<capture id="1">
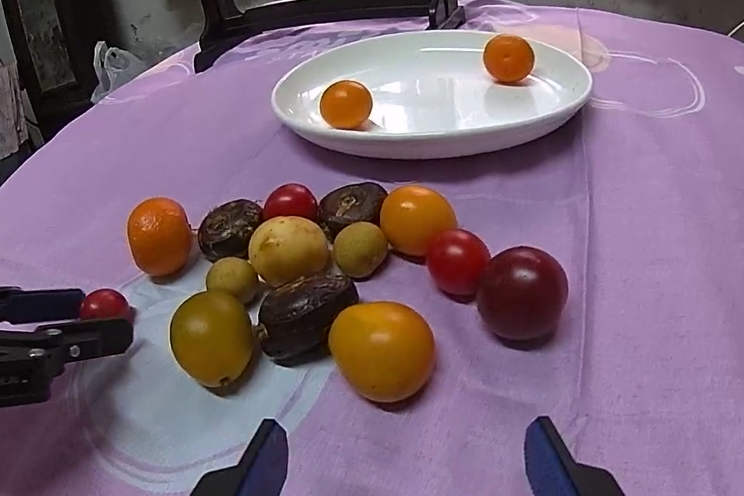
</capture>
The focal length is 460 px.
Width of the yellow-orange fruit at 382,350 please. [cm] ~3.7 cm
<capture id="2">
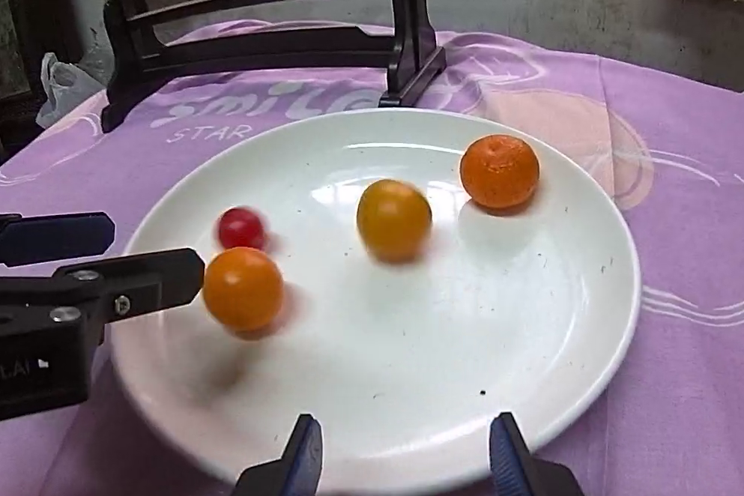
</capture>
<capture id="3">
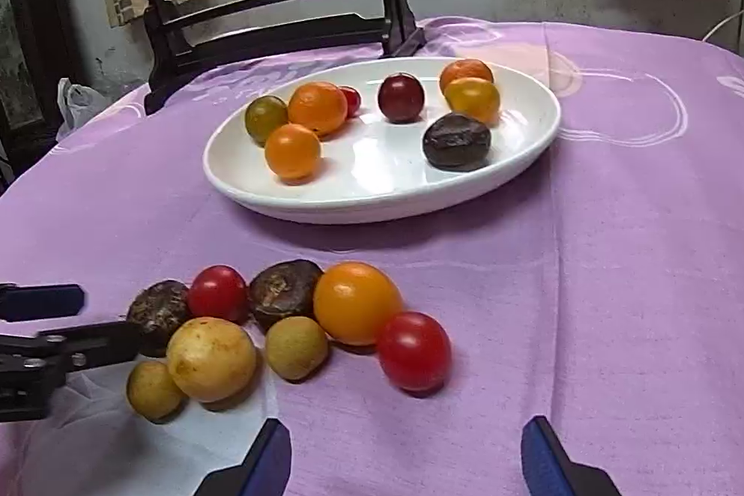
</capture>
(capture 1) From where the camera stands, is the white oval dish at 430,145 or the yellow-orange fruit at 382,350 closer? the yellow-orange fruit
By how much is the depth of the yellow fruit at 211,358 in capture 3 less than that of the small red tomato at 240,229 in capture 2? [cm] 5.2 cm
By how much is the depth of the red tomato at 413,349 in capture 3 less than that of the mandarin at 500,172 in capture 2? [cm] 6.2 cm
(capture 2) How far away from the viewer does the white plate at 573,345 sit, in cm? ~18.4 cm
